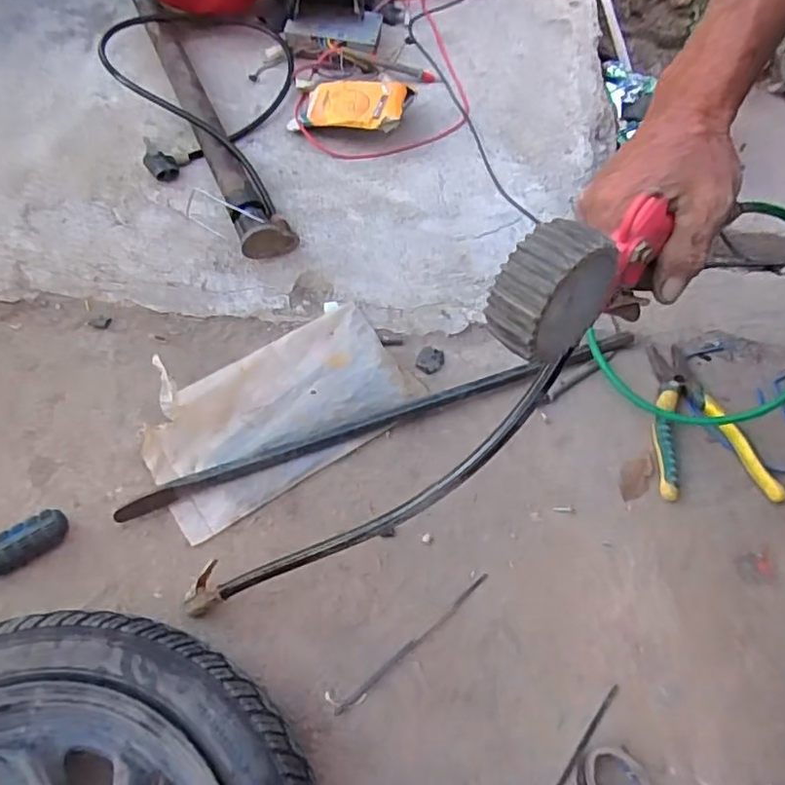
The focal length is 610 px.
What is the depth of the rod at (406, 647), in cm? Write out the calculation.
Endpoints: (326, 702), (487, 578)
Actual span ≈ 15.5 cm
Span in the image = sqrt((487 - 326)^2 + (702 - 578)^2) = 203 px
Depth = focal length * actual span / span in the image = 610 * 15.5 / 203 = 46.6 cm
